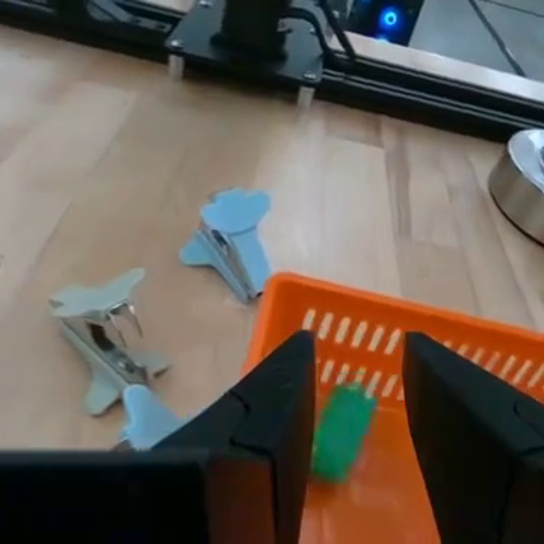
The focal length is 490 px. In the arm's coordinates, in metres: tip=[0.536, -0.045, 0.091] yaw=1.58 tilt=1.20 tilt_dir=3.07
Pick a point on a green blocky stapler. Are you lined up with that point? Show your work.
Green blocky stapler: pixel (343, 431)
Spot straight below the gripper: (287, 525)
Gap right in the image ≈ 0.016 m
Gap up in the image ≈ 0.030 m
Image right, in the arm's axes = (cos(yaw), sin(yaw)) = (cos(1.58), sin(1.58)) = (-0.009, 1.000)
Image up, in the arm's axes = (-sin(yaw), cos(yaw)) = (-1.000, -0.009)
Move = gap right * image right + gap up * image up = 0.016 * (-0.009, 1.000) + 0.030 * (-1.000, -0.009) = (-0.030, 0.016) m
Goal = tip + move = (0.536, -0.045) + (-0.030, 0.016) = (0.506, -0.029) m
Length of the move = sqrt((-0.030)^2 + 0.016^2) = 0.034 m
Lined up (within 0.02 m)? 0.034 >= 0.02, so no
